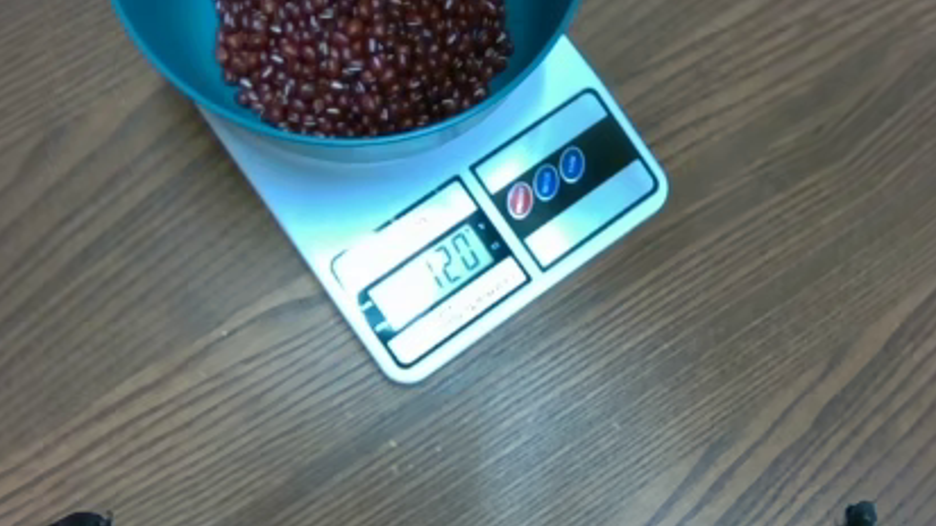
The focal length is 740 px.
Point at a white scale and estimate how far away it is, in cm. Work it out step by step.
Location: (440, 234)
Opposite edges: (304, 255), (582, 61)
Size in the image = √((582 − 304)² + (255 − 61)²) = 339 px
True size ≈ 15.0 cm
Depth = focal length × true size / size in the image = 740 × 15.0 / 339 = 32.7 cm
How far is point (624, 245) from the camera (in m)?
0.340
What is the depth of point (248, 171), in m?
0.310
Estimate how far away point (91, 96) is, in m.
0.335
